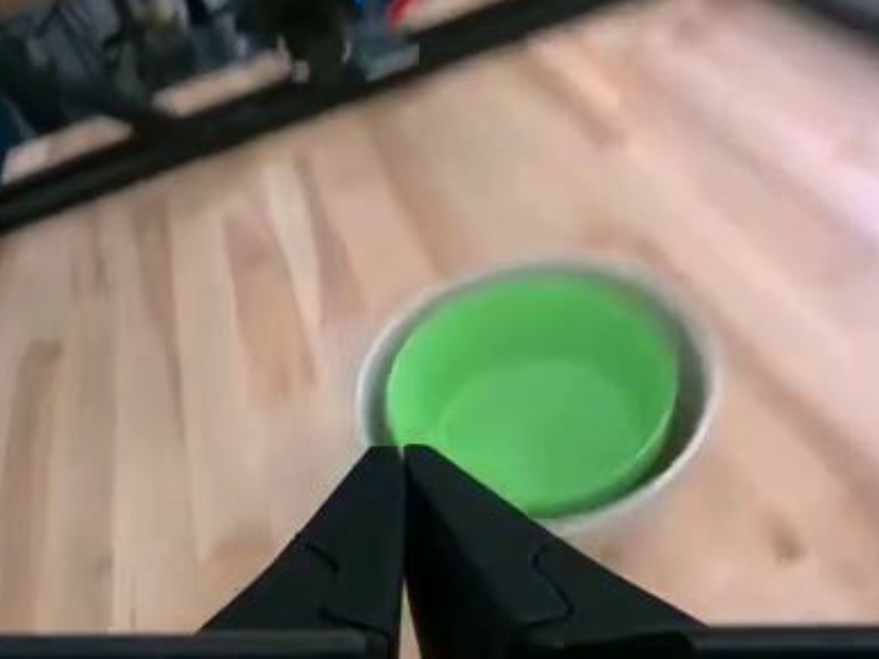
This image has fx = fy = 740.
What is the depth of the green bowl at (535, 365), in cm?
34.1
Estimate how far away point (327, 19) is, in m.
0.63
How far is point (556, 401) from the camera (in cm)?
35.2
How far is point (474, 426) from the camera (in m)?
0.36
